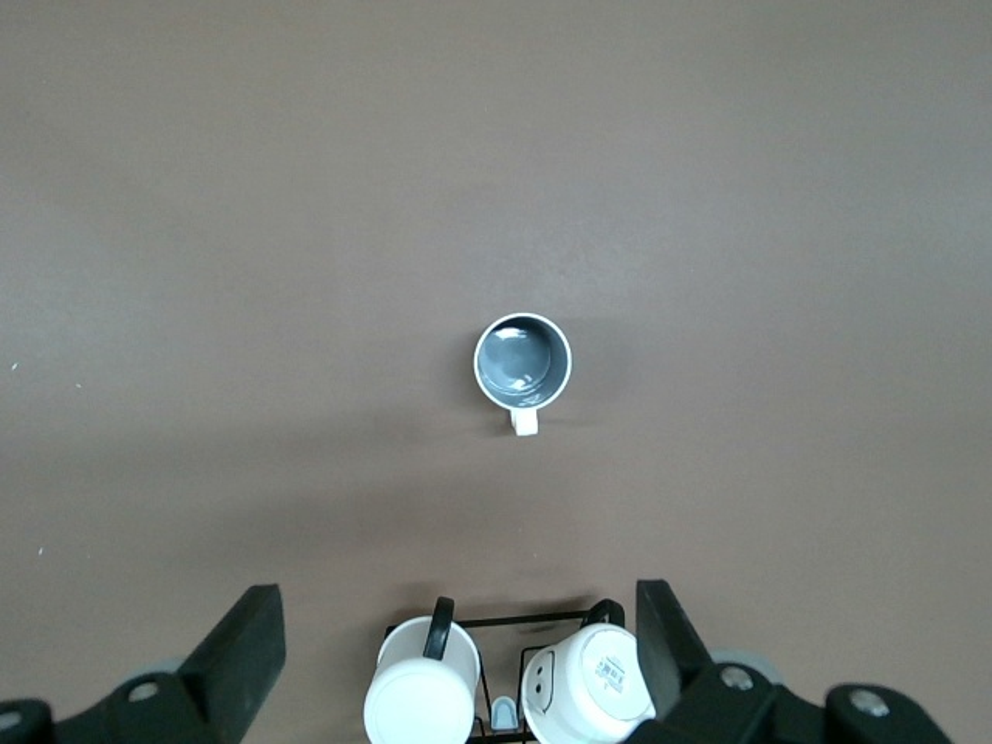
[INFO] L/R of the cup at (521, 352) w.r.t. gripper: Right
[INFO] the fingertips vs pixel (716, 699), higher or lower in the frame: Higher
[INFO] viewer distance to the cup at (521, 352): 23 inches
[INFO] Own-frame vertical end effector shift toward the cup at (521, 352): Up
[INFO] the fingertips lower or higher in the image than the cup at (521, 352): Lower
